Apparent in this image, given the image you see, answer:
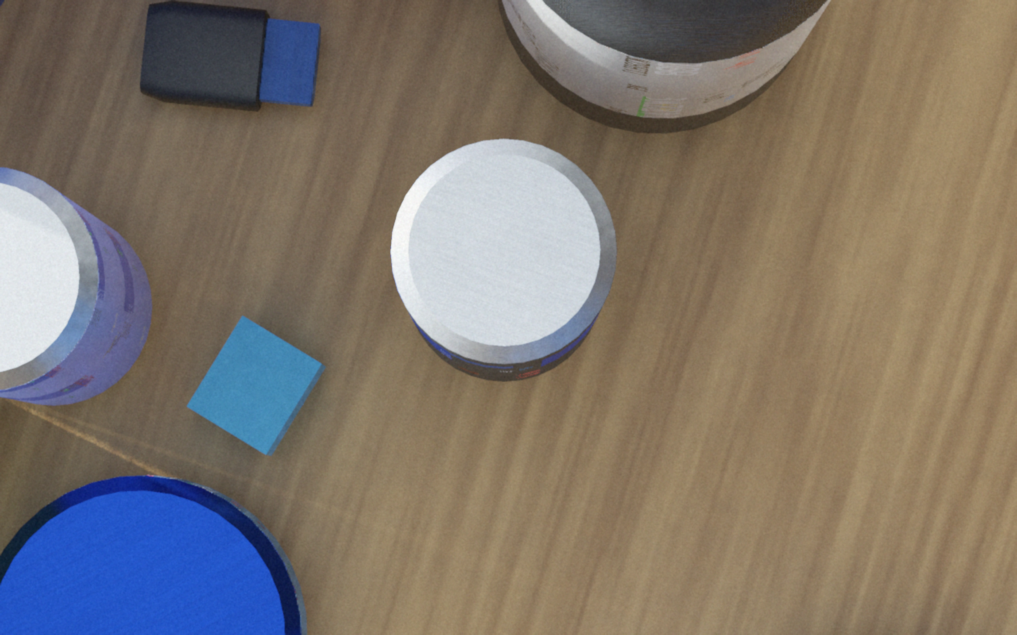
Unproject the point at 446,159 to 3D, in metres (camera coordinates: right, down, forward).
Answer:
(-0.015, -0.037, 0.827)

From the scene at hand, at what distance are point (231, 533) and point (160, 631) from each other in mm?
31

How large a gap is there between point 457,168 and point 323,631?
179 millimetres

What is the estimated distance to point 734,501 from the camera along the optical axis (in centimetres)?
95.4

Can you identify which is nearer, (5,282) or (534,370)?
(5,282)

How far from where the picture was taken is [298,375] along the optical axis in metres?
0.933

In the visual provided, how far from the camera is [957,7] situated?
37.84 inches

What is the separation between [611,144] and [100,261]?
180 mm

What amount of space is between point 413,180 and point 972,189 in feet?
0.499

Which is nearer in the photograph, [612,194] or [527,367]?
[527,367]

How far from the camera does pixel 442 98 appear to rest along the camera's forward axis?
960 mm

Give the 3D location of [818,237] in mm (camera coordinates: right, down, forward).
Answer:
(84, -22, 958)

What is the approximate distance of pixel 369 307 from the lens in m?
0.957

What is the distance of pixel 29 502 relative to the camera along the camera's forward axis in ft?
3.130

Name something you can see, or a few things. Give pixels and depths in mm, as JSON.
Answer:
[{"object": "block", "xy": [256, 386], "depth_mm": 933}, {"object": "can", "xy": [504, 258], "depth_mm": 823}]

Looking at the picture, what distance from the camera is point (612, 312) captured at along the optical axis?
0.957 m

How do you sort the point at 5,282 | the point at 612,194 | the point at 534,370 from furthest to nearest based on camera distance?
the point at 612,194 > the point at 534,370 > the point at 5,282

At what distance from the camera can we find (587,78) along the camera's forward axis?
0.876 meters
